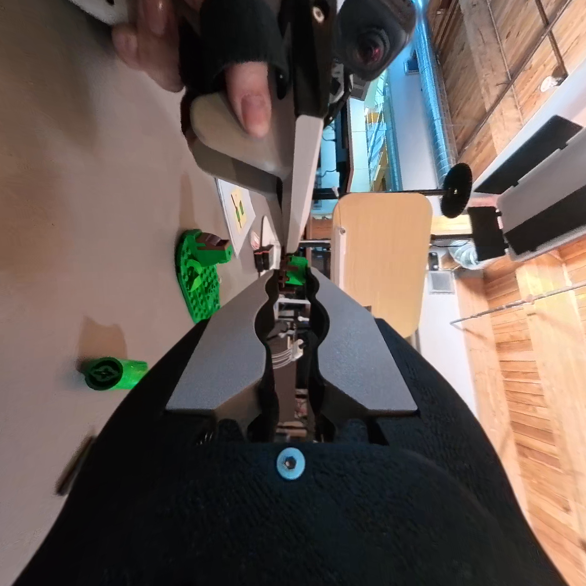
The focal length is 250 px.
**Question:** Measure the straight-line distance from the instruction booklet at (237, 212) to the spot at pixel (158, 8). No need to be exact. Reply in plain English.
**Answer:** Straight-line distance, the instruction booklet at (237, 212) to the spot at pixel (158, 8): 0.25 m.

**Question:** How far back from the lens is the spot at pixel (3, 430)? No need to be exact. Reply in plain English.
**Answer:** The camera's distance to the spot at pixel (3, 430) comes out to 0.09 m.

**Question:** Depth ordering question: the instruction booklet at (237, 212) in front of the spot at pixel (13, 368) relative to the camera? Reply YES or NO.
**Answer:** NO

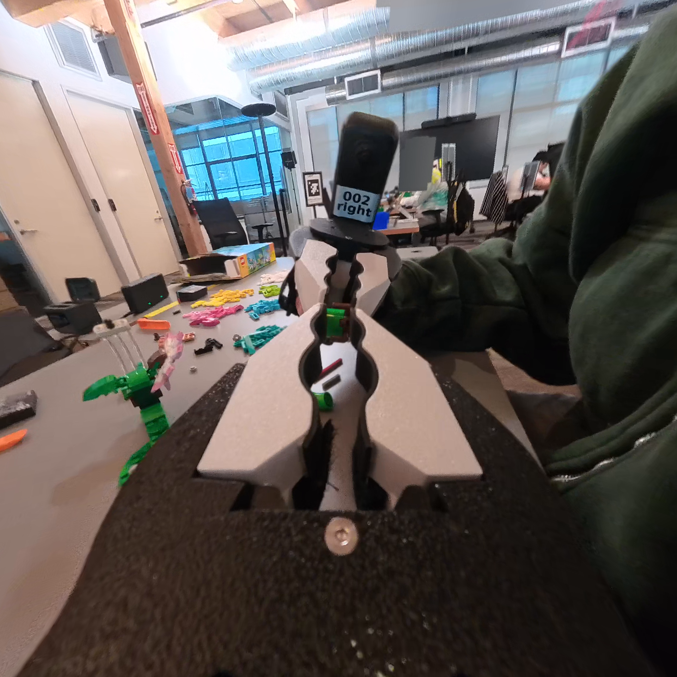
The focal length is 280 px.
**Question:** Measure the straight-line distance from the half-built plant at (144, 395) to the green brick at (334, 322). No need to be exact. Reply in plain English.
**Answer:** Straight-line distance, the half-built plant at (144, 395) to the green brick at (334, 322): 0.21 m.

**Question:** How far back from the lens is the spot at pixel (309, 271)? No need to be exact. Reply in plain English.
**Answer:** The camera's distance to the spot at pixel (309, 271) comes out to 0.18 m.

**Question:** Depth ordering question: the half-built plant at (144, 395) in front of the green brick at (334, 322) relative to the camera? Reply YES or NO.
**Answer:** NO

